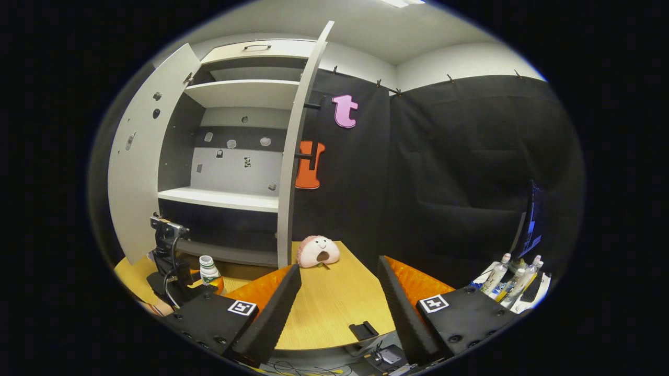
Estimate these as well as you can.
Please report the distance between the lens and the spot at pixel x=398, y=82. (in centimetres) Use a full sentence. Along the camera's viewing axis, the spot at pixel x=398, y=82 is 156.6 cm out.
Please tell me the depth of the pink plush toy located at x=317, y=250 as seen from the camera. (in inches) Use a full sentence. The distance between the lens and the pink plush toy located at x=317, y=250 is 28.0 in.
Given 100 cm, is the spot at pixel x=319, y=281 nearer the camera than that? Yes.
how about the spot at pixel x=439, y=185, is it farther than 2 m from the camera No.
